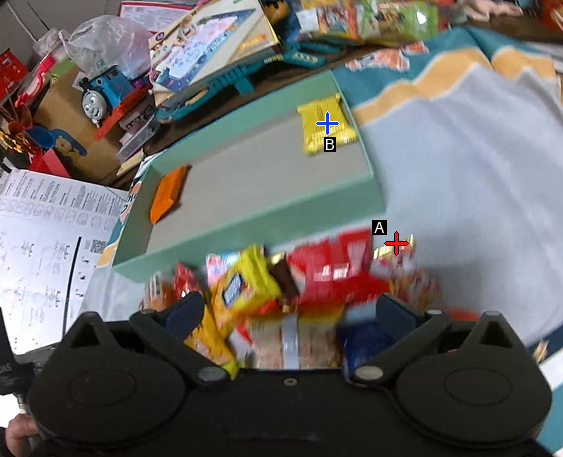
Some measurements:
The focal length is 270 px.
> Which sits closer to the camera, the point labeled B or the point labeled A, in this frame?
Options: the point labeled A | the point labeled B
the point labeled A
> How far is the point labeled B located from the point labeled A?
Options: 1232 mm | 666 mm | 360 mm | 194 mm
194 mm
